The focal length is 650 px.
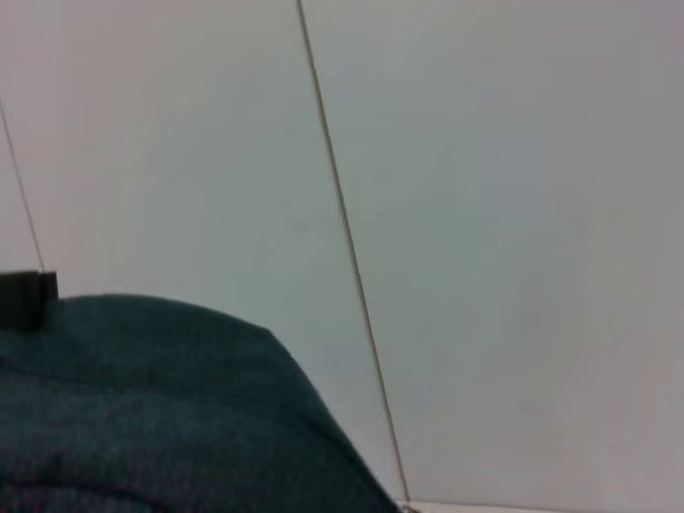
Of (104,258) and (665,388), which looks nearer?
(665,388)

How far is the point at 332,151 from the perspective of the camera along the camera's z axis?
1.434 feet

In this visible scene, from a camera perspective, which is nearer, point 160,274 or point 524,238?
point 524,238

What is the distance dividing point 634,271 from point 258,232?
25.8cm

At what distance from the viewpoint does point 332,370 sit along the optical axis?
476 millimetres

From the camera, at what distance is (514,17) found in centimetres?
36.2

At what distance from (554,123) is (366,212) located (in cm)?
13.3

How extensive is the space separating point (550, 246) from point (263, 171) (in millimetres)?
209

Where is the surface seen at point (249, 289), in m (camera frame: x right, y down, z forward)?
(-0.077, 0.024, 0.498)

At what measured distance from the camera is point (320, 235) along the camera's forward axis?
1.498ft

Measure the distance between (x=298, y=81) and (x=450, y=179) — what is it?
0.13 metres

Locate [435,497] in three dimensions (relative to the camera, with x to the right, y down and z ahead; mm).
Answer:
(60, 167, 454)

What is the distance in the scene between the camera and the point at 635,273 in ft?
1.16

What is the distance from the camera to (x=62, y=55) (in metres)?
0.53

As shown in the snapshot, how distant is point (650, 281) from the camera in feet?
1.16

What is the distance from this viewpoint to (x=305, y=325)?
48.0 centimetres

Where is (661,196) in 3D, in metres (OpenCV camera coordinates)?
(0.162, -0.033, 0.341)

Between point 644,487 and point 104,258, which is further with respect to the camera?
point 104,258

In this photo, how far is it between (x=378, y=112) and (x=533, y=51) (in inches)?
4.00

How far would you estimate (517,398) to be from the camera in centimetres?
40.6

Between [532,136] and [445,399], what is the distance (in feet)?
0.59
